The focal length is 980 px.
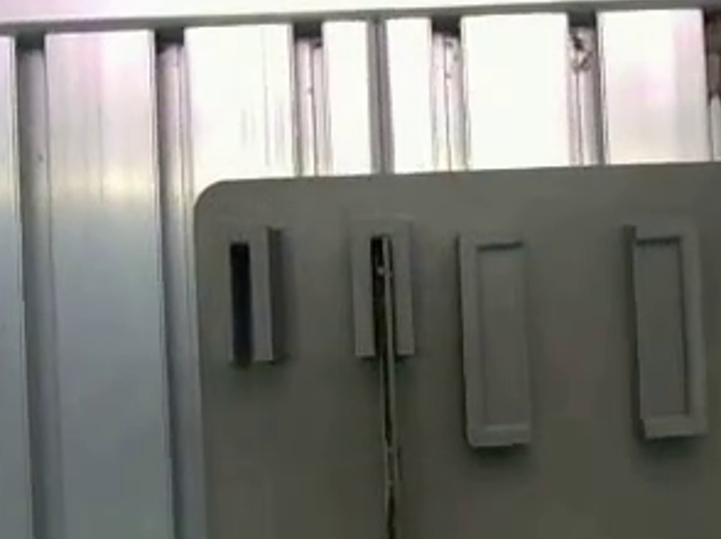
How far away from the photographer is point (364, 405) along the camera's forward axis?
0.887 feet

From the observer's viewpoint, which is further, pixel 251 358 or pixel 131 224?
pixel 131 224

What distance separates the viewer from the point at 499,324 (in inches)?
10.27

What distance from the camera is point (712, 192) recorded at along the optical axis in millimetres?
269

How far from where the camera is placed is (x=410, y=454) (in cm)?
27.0

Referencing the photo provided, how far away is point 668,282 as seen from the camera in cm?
26.0

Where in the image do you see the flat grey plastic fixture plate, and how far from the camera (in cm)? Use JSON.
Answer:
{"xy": [629, 530], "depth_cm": 26.6}

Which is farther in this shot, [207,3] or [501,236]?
[207,3]

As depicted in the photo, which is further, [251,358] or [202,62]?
[202,62]

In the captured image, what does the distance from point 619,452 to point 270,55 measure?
0.493 ft

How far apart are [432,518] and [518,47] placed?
0.136 metres

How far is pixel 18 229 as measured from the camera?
0.936 ft

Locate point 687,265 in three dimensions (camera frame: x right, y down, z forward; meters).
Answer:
(0.089, -0.001, 0.257)

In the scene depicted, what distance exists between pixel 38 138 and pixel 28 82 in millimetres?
17

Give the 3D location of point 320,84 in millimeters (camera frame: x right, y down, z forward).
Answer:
(-11, -54, 286)

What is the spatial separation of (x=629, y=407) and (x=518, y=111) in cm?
9.0

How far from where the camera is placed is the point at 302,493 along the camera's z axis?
0.271 m

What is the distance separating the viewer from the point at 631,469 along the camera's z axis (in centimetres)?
26.6
